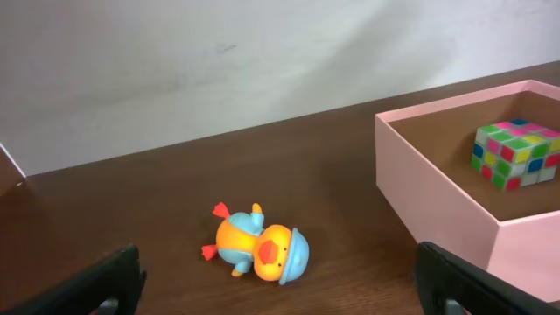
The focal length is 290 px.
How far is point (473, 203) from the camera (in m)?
0.191
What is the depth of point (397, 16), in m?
0.548
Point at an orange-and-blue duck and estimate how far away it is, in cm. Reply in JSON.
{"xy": [271, 248], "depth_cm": 26.9}
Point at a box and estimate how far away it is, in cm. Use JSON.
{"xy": [494, 226], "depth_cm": 17.8}
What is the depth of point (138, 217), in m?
0.419
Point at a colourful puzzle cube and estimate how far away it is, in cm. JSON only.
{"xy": [516, 151], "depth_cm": 29.6}
